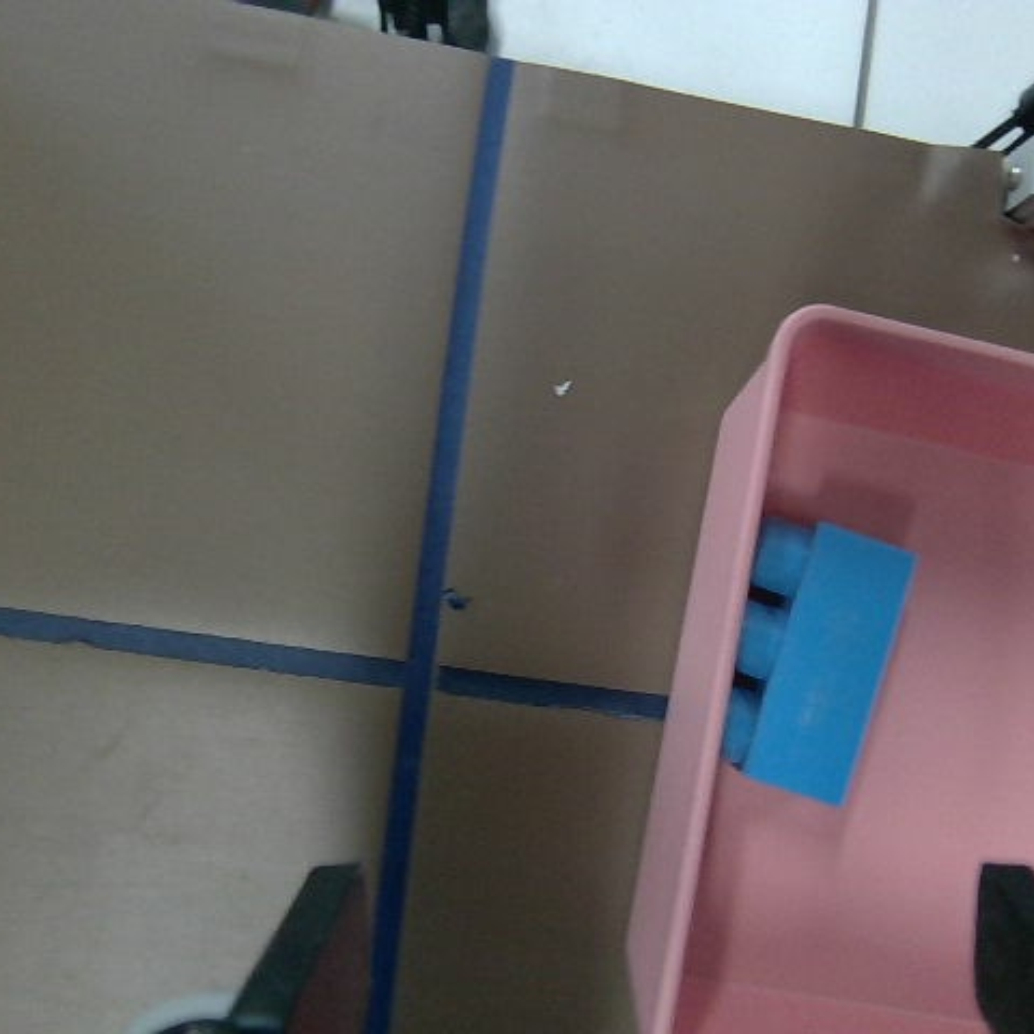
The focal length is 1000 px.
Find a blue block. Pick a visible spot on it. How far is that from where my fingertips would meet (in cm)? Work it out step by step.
Where the fingertips would meet: at (677, 878), depth ≈ 16.0 cm
Blue block: at (849, 580), depth ≈ 35.2 cm
Forward = object depth - fingertip depth = 35.2 - 16.0 = 19.2 cm
Right of the fingertips ≈ 7.5 cm
Down from the fingertips ≈ -3.5 cm
Straight-line distance = sqrt(forward^2 + right^2 + down^2) = sqrt(19.2^2 + 7.5^2 + (-3.5)^2) = 20.9 cm
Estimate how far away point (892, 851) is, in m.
0.387
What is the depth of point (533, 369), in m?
0.381
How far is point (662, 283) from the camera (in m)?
0.386
